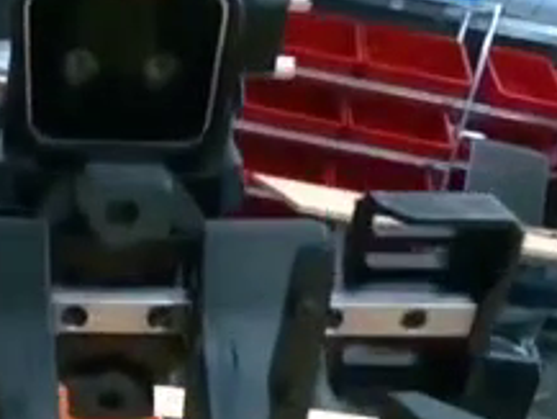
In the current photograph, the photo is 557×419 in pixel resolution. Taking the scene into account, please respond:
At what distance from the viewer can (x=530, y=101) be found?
4.759m

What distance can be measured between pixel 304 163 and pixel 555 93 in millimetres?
1429

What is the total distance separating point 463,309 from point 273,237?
0.054 meters

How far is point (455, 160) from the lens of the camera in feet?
14.765

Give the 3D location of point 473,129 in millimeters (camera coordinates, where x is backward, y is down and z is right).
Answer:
(-4632, -390, 947)

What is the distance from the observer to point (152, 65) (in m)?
0.185

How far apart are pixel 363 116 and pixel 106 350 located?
14.038 feet

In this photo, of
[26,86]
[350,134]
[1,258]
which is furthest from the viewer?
[350,134]

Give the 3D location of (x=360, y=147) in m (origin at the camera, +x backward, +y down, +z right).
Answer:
(-4.323, -0.292, 0.368)

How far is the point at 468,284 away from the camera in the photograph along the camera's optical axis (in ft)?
0.679

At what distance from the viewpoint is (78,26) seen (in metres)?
0.175

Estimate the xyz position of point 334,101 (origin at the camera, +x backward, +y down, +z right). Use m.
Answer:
(-4.366, -0.525, 0.246)

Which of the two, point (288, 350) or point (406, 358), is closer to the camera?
point (288, 350)

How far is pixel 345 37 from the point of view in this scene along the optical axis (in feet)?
14.513

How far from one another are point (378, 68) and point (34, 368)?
436.6 cm

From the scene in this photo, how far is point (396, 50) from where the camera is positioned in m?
4.522

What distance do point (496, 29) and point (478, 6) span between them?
0.821 ft

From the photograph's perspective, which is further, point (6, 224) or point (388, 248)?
point (388, 248)

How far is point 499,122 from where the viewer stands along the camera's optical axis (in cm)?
468.2

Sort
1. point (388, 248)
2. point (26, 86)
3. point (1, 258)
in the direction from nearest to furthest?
1. point (1, 258)
2. point (26, 86)
3. point (388, 248)

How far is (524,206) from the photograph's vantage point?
388.6cm

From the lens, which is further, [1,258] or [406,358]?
[406,358]

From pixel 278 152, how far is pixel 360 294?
4.101 meters
